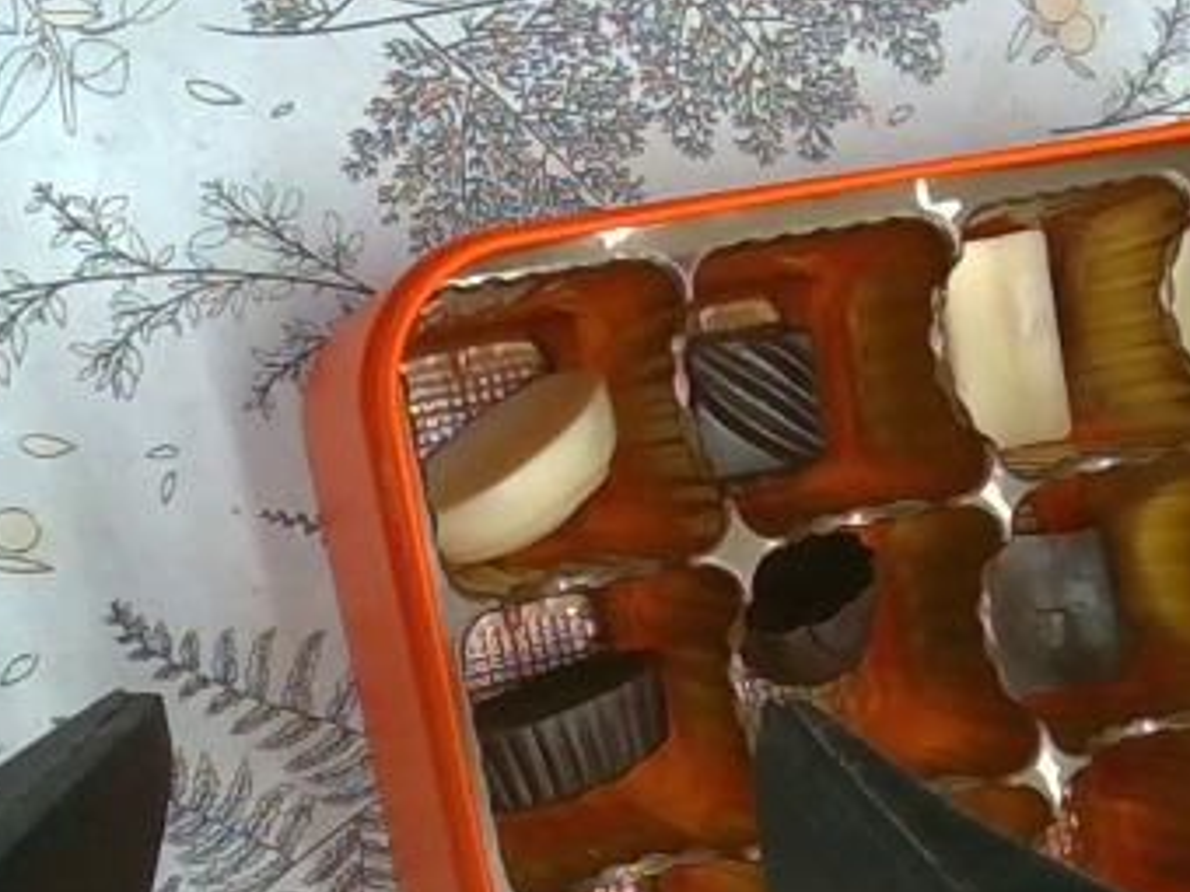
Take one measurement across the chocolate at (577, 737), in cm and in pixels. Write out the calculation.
Physical span ≈ 1.8 cm
Edge pixels: (552, 673), (596, 784)
Span in pixels = √((596 − 552)² + (784 − 673)²) = 119 px
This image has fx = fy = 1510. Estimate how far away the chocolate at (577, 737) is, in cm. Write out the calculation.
Distance from the camera = focal length × physical span / span in pixels = 1510 × 1.8 / 119 = 22.8 cm
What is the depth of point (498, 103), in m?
0.253
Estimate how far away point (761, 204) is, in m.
0.206
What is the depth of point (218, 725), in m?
0.241
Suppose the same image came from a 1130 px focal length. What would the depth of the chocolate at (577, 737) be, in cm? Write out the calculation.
Distance from the camera = focal length × physical span / span in pixels = 1130 × 1.8 / 119 = 17.1 cm
